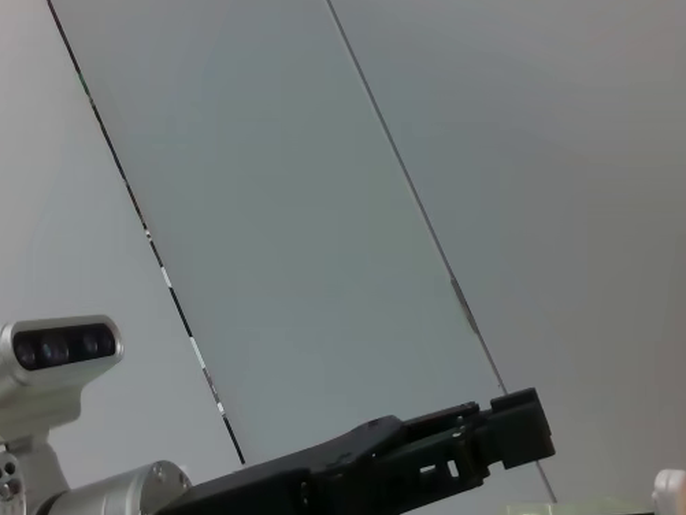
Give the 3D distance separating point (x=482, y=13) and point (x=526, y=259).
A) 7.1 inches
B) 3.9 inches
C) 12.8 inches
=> A
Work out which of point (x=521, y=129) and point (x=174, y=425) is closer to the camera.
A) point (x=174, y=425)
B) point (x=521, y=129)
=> B
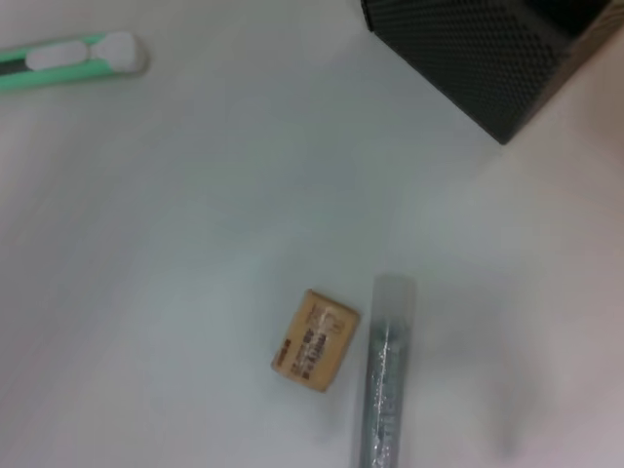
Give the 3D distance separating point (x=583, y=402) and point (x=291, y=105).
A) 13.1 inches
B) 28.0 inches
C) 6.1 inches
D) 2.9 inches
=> C
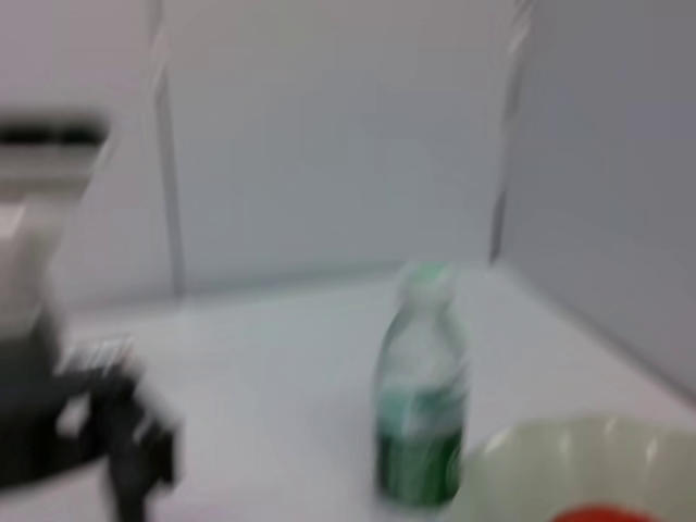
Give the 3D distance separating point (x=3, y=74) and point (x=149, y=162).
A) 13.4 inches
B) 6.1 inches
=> B
